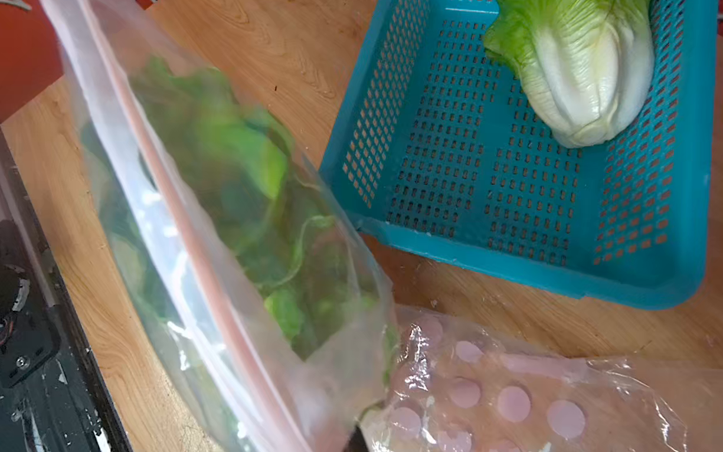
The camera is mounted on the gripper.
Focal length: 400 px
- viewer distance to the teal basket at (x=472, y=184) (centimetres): 41.7
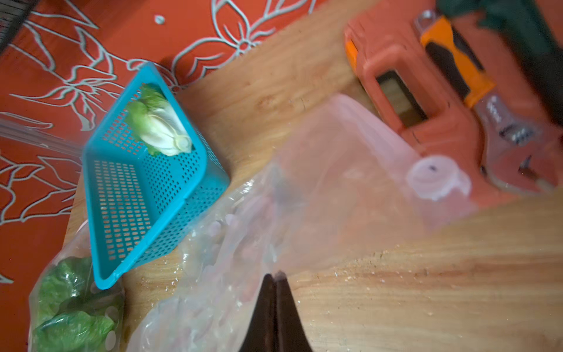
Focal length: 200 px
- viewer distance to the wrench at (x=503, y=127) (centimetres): 16.5
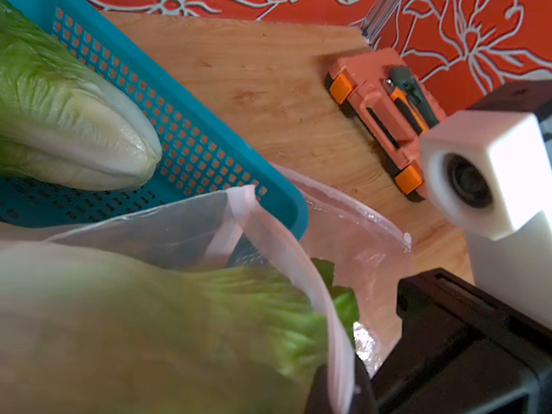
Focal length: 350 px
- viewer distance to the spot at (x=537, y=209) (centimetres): 9.1
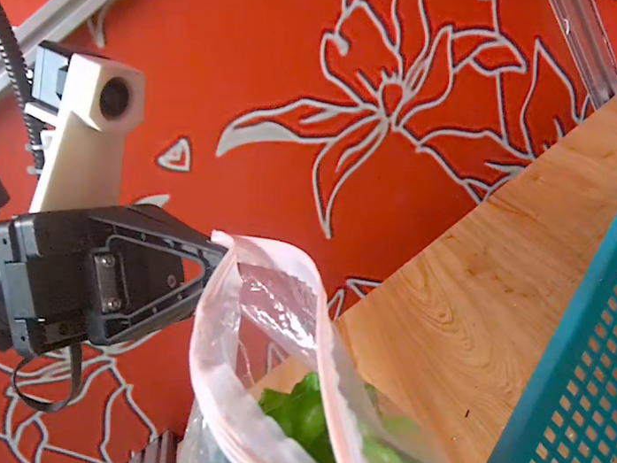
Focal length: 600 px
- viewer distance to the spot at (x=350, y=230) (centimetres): 77.8
